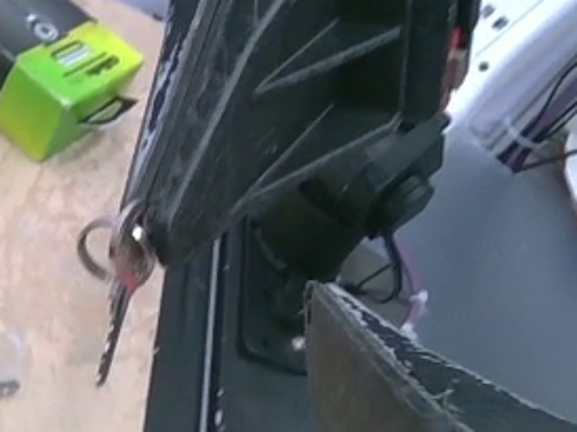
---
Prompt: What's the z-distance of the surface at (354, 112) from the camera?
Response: 7.9 inches

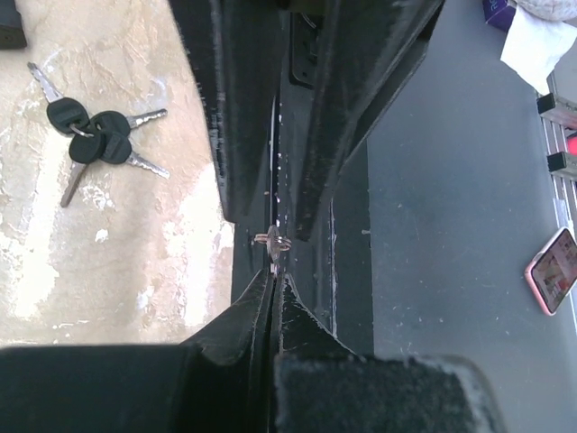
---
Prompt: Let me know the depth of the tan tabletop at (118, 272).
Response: 10.8 inches

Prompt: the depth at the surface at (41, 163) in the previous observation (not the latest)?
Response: 20.5 inches

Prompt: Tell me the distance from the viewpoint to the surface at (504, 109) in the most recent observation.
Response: 22.8 inches

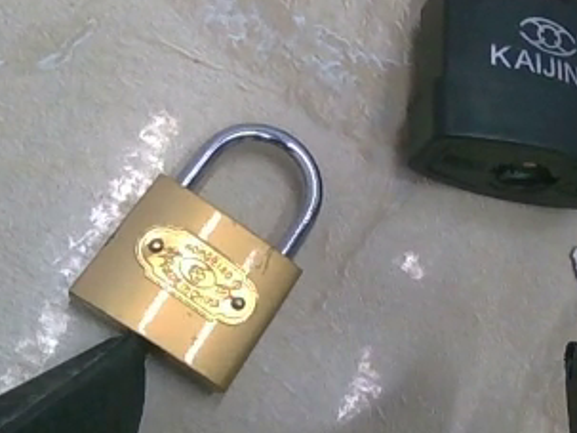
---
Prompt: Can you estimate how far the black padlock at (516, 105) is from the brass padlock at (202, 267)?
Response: 3.2 inches

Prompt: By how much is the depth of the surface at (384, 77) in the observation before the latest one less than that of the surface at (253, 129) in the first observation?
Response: 3.5 inches

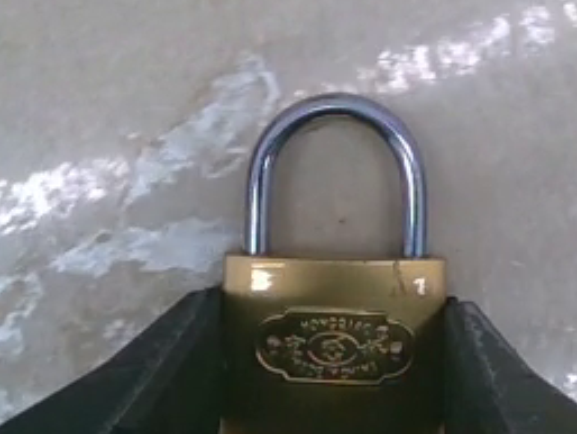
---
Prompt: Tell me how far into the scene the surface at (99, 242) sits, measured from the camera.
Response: 6.2 inches

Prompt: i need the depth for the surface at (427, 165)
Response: 5.9 inches

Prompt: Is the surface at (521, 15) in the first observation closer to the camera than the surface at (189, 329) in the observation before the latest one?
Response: no

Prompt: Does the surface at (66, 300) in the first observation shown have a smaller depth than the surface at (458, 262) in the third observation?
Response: no

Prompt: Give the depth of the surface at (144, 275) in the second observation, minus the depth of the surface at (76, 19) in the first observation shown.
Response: -10.8 inches

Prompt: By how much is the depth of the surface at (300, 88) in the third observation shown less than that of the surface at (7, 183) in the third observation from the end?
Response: 2.5 inches

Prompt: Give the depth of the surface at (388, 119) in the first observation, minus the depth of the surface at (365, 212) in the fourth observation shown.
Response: 1.9 inches

